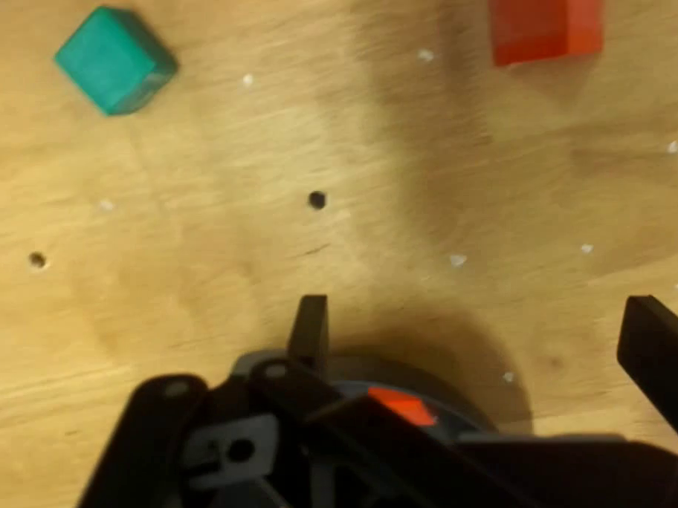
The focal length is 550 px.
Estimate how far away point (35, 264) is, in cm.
29.9
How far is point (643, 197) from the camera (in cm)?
25.9
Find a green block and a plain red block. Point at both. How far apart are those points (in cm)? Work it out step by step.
Green block: pixel (114, 58), depth ≈ 23.4 cm
Plain red block: pixel (543, 28), depth ≈ 23.3 cm
Gap in the image plane ≈ 18.4 cm
Depth gap = 23.4 − 23.3 = 0.1 cm
Total distance = √(gap in the image plane² + depth gap²) = √(18.4² + 0.1²) = 18.4 cm
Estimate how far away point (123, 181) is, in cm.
27.8
